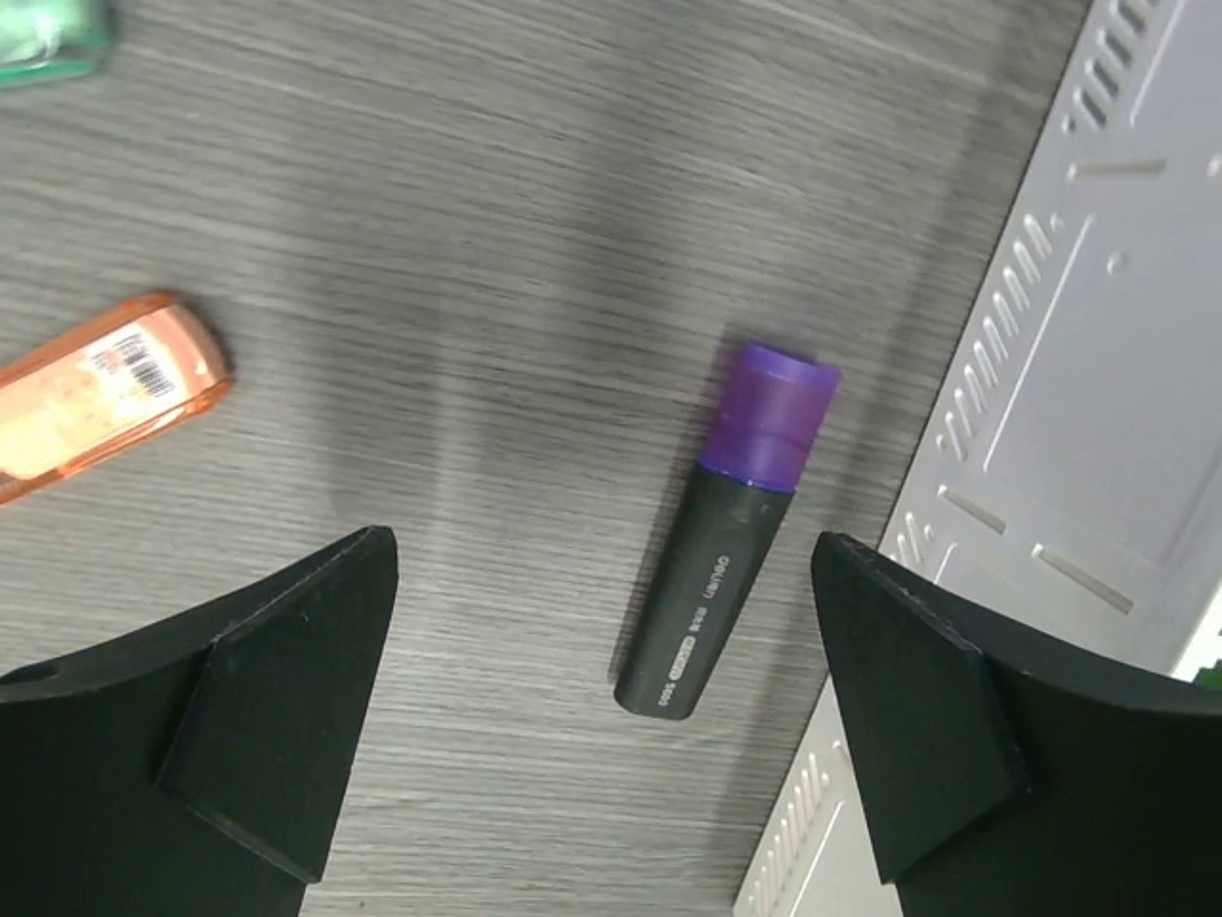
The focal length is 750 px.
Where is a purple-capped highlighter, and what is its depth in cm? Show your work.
Location: (778, 396)
Edges: (676, 518), (765, 554)
Size in pixels = sqrt((765 - 676)^2 + (554 - 518)^2) = 96 px
Physical size ≈ 2.4 cm
Depth = focal length * physical size / size in pixels = 750 * 2.4 / 96 = 18.8 cm
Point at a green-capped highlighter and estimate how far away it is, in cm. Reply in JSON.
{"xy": [52, 39], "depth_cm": 14.0}
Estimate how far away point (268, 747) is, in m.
0.097
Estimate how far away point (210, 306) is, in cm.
16.5
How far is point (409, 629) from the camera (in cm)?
19.8
